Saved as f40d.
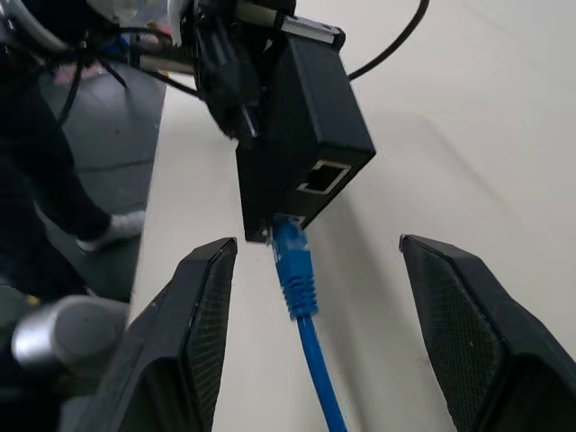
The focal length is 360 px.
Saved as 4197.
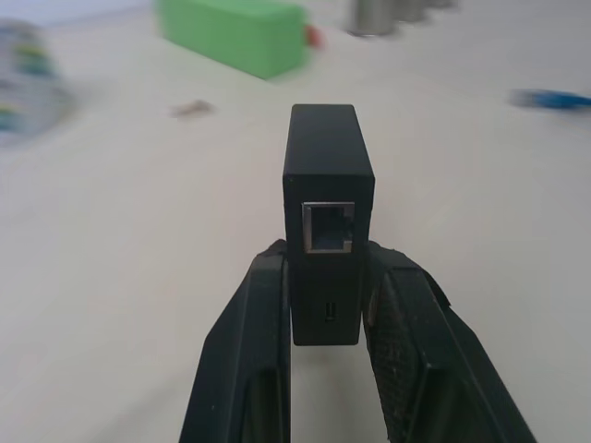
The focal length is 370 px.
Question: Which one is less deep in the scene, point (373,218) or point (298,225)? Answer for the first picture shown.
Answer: point (298,225)

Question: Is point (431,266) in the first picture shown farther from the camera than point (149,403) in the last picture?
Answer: no

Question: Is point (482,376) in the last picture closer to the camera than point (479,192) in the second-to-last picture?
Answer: yes

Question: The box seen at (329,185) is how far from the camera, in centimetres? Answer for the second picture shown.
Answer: 8 centimetres

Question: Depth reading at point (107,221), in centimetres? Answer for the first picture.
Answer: 106 centimetres

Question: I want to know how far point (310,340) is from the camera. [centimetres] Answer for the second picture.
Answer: 10 centimetres

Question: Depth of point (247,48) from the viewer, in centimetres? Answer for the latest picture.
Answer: 31 centimetres

